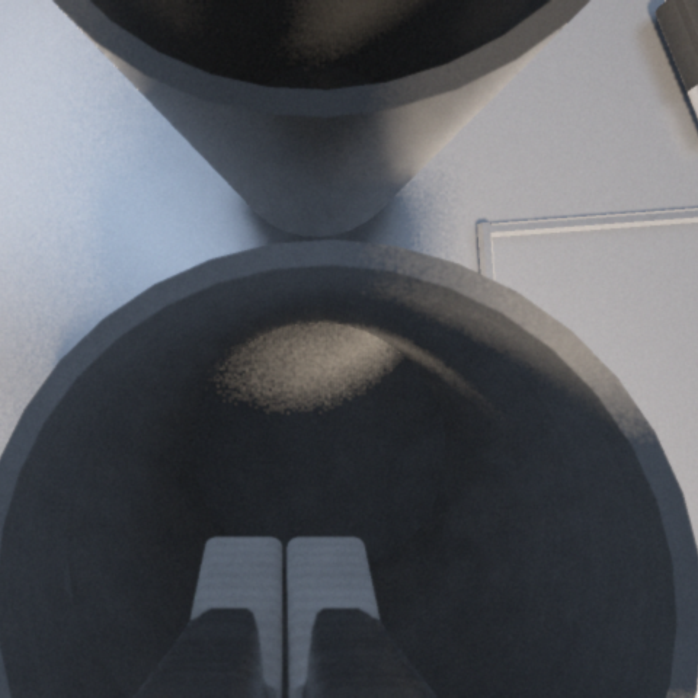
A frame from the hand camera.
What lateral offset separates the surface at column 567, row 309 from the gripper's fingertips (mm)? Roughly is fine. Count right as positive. 89
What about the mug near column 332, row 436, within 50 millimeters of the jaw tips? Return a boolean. false
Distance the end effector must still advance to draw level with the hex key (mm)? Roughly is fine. 110
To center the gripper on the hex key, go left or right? right
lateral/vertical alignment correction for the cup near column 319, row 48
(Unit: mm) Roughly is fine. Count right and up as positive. [10, 86]
